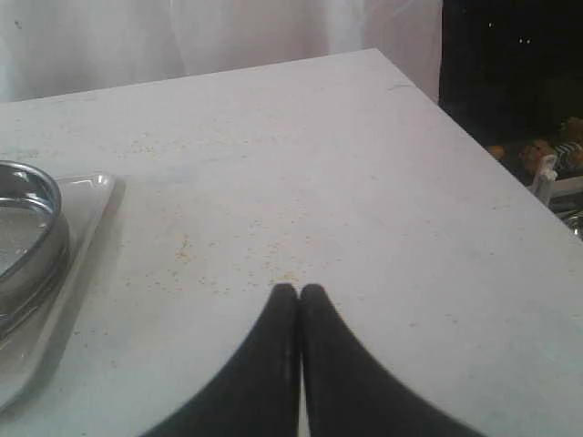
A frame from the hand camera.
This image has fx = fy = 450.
[request] If you ran np.flipud on the photo, which side would the white tray at pixel (86, 193) appear on, right or left?
[reply] left
[request] Is the white tray at pixel (86, 193) closer to the image's left edge than to its right edge?
[reply] yes
